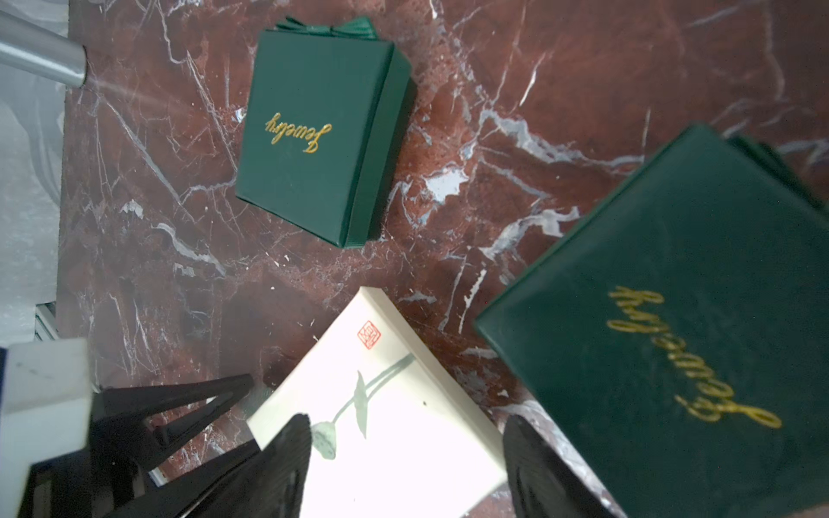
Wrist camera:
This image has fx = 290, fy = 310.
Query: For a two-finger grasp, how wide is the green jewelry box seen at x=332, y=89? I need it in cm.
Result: 8.7 cm
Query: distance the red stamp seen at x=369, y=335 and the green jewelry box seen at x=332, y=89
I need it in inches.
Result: 4.1 in
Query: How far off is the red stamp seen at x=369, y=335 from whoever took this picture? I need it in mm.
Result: 127 mm
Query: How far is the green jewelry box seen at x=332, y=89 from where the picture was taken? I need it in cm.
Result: 13.3 cm
